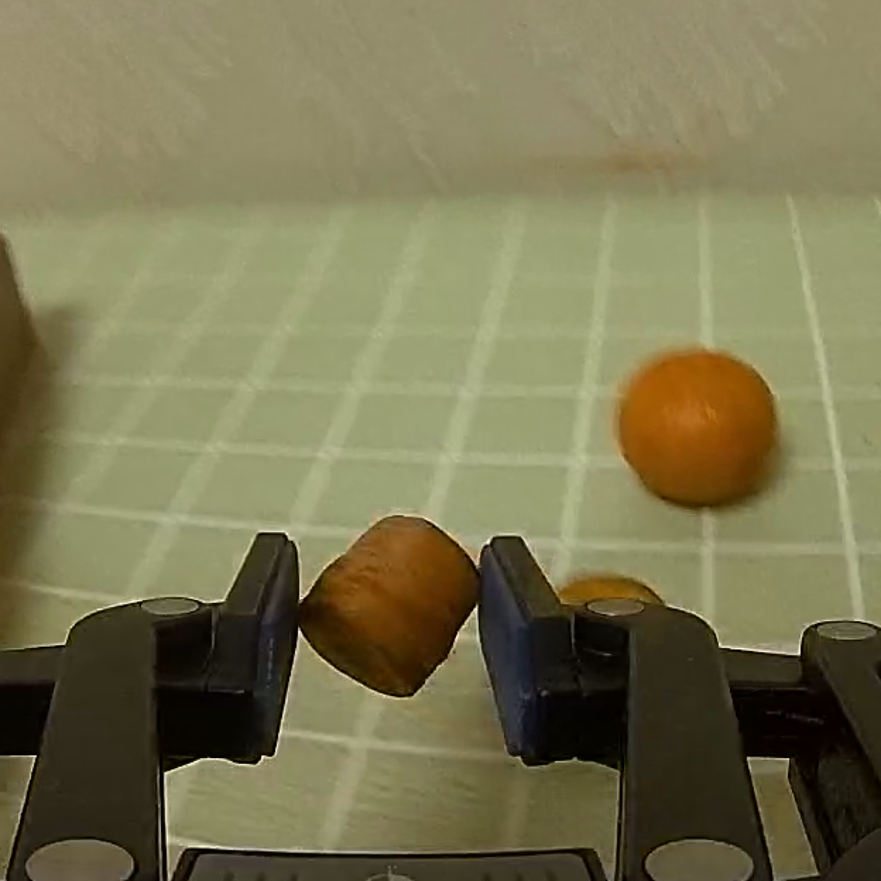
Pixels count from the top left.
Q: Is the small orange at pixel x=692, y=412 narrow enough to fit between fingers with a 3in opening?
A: Yes.
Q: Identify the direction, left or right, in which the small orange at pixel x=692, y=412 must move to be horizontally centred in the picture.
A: Left.
